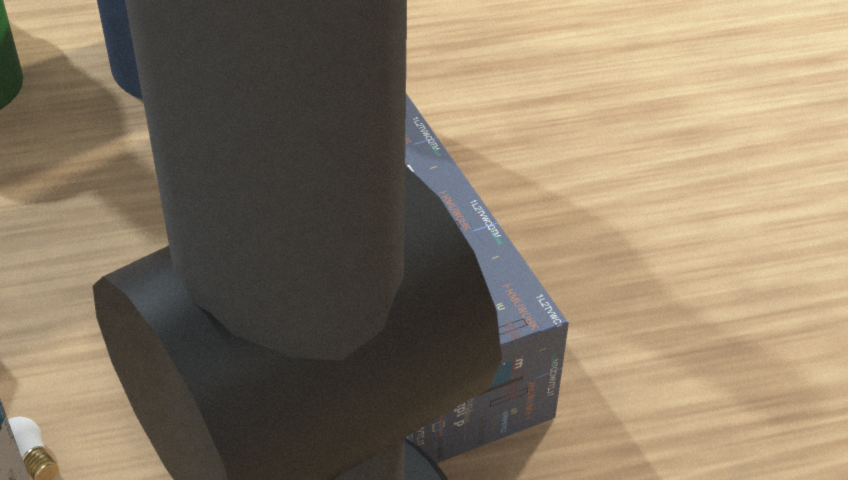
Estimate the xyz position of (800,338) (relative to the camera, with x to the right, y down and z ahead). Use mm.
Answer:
(183, 48, 631)

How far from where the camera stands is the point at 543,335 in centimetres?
54.6

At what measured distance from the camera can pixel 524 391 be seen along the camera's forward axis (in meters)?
0.569

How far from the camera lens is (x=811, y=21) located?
2.658 ft

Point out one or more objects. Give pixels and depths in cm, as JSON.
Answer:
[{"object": "bulb", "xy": [33, 449], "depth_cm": 56.3}]

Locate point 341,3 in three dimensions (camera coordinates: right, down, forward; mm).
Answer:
(-19, -54, 296)

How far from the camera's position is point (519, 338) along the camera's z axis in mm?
540

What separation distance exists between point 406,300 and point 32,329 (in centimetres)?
29.8

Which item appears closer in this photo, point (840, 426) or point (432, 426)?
point (432, 426)

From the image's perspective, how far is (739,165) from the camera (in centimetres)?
71.7

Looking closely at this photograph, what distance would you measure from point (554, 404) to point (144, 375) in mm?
234

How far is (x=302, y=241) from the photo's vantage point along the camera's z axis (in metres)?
0.345

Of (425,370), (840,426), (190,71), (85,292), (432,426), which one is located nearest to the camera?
(190,71)

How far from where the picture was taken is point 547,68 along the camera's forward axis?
774mm

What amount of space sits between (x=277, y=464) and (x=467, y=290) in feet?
0.260

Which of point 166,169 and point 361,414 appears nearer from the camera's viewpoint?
point 166,169

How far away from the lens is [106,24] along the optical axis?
0.727 metres

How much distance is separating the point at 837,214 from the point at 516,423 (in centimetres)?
22.9
